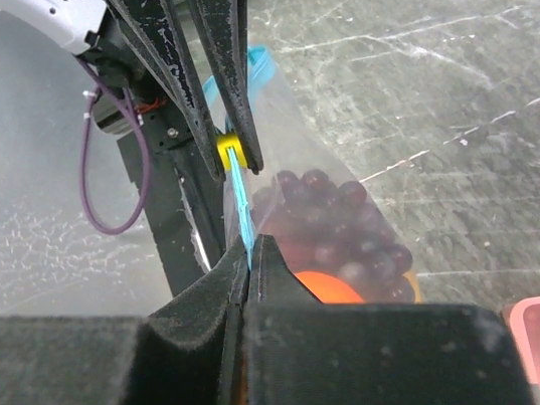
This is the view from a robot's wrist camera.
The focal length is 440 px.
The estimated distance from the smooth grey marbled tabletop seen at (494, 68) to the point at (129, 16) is 18.5 inches.
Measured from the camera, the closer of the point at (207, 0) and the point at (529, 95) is the point at (207, 0).
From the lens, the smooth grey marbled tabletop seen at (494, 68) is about 18.8 inches away.
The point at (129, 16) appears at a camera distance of 4.8 inches.
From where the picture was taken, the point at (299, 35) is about 21.5 inches away.
